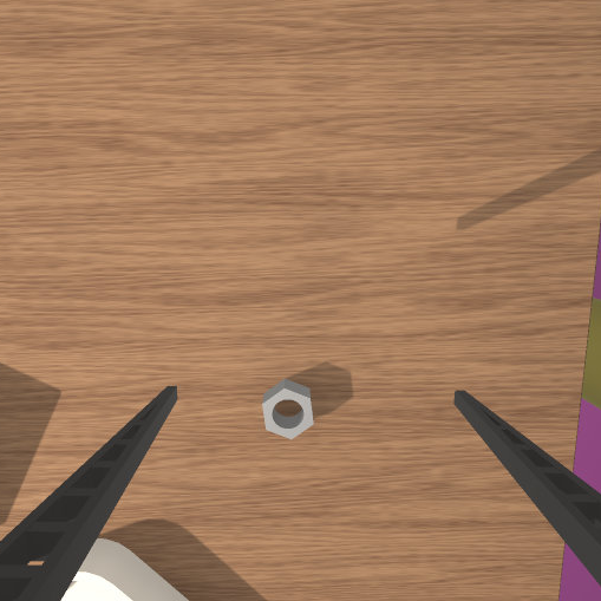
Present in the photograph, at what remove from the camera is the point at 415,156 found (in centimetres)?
20.5

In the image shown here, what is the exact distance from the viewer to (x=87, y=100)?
19.7 centimetres

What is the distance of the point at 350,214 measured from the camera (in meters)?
0.21

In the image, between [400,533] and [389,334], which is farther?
[400,533]

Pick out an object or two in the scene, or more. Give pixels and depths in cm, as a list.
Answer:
- nut [283, 422]: 22.4 cm

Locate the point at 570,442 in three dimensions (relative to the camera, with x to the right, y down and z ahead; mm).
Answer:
(155, 81, 237)

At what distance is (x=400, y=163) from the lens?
205mm

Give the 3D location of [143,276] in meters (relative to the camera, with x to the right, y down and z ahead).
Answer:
(-0.083, -0.013, 0.215)

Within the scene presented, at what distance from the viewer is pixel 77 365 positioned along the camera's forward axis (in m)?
0.22

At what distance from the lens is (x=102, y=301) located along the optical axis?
21.7 centimetres

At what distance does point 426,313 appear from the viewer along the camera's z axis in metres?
0.22

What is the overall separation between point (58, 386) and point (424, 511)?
0.22 metres

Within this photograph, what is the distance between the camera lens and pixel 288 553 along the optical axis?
0.25m

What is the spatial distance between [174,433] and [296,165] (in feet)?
0.53

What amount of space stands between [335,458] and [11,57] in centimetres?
26.6

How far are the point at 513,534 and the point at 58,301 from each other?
0.29m

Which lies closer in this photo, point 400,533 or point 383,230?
point 383,230
